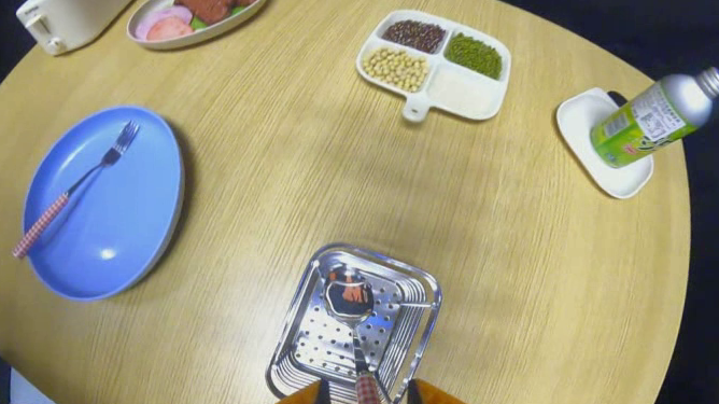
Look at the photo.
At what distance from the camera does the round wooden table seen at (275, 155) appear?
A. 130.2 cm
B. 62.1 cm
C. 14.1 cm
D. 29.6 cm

D

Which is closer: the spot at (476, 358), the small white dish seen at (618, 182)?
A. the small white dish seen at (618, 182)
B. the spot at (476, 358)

B

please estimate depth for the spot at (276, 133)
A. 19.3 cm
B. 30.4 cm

B

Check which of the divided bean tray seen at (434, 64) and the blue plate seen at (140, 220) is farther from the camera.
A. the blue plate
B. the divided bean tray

B

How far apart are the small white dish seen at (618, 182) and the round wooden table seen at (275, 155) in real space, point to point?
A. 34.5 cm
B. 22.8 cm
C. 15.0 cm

A

